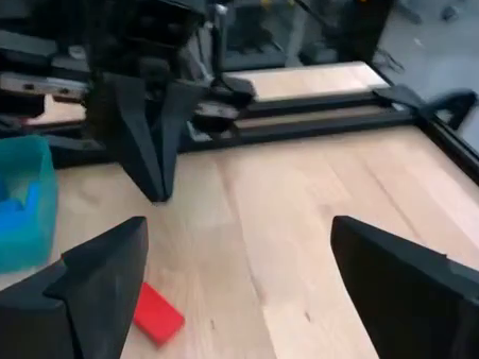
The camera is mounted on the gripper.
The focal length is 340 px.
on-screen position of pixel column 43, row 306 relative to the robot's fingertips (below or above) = below
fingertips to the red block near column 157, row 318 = 8.2 inches
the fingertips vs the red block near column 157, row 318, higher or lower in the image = higher
